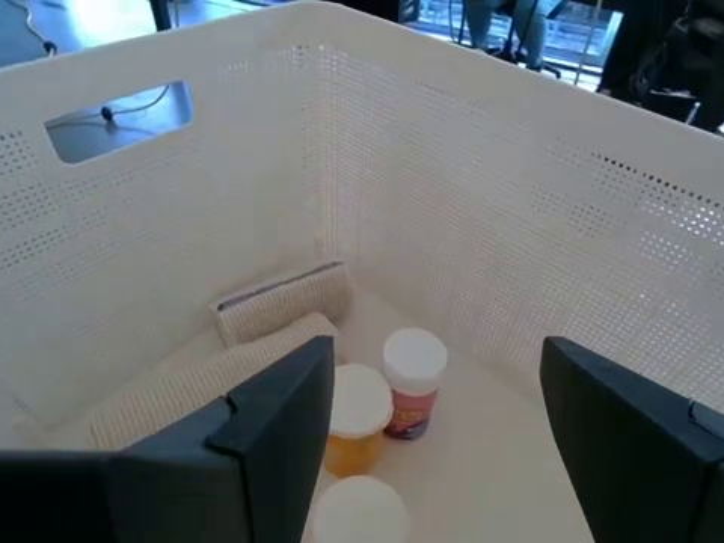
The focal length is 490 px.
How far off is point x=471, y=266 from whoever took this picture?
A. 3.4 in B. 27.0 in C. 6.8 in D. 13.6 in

D.

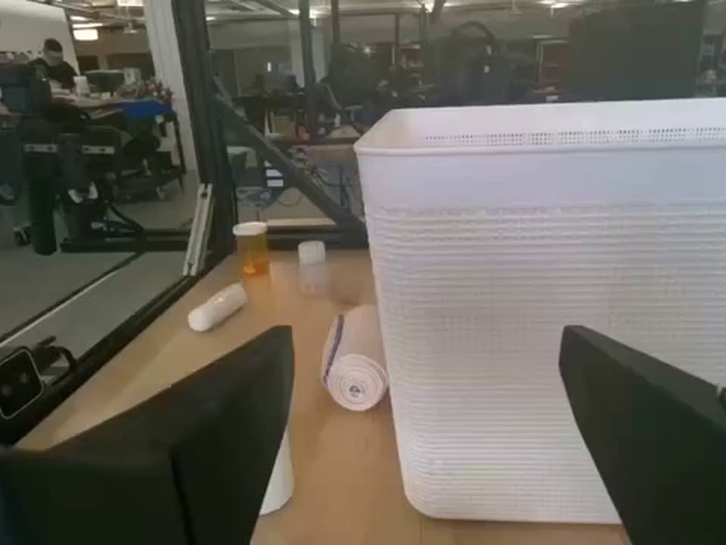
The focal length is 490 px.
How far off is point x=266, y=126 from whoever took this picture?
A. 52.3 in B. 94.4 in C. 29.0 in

C.

